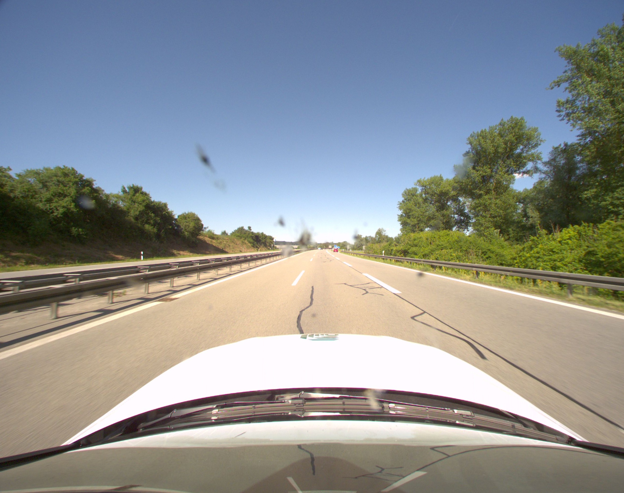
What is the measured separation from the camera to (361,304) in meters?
6.22

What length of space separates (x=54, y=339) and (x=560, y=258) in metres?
23.5

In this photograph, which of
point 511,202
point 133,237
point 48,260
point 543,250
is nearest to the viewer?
point 543,250

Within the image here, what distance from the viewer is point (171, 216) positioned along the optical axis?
150 ft

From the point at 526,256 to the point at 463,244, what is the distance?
1296 cm

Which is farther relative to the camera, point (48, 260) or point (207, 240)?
point (207, 240)

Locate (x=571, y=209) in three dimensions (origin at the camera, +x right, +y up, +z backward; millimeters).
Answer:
(49611, 6788, -45340)

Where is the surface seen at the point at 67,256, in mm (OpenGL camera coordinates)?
(-23987, -1134, -22501)

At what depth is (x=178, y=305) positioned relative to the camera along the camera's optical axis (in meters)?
6.40

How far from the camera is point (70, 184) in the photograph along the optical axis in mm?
24503

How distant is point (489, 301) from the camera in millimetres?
6516

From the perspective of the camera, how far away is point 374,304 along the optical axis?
6.22 metres

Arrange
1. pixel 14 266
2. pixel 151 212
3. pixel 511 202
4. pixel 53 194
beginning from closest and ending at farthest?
pixel 14 266, pixel 53 194, pixel 151 212, pixel 511 202

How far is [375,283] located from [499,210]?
218 ft

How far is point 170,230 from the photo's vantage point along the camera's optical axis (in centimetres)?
4442

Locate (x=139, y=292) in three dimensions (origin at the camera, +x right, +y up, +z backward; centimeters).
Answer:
(-609, -160, -805)

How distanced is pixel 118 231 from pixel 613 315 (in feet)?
142

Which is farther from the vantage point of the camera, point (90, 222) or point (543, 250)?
point (90, 222)

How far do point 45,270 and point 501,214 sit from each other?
263ft

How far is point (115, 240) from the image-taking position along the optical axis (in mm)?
31153

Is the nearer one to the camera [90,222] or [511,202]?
[90,222]

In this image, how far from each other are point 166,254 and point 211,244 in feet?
72.0

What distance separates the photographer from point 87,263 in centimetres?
2039
